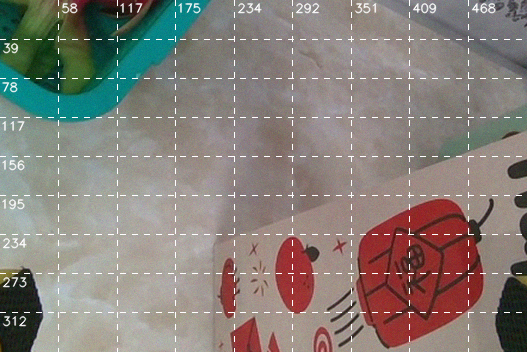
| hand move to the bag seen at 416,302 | 5.3 centimetres to the right, 5.8 centimetres down, 5.4 centimetres forward |
